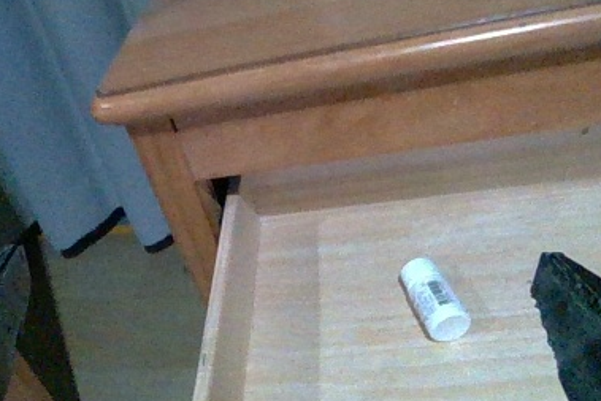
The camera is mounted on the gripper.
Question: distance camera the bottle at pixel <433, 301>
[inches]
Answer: 17.3 inches.

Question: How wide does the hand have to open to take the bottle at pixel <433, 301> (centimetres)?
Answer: 3.0 centimetres.

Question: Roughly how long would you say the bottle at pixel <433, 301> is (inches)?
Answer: 2.6 inches.

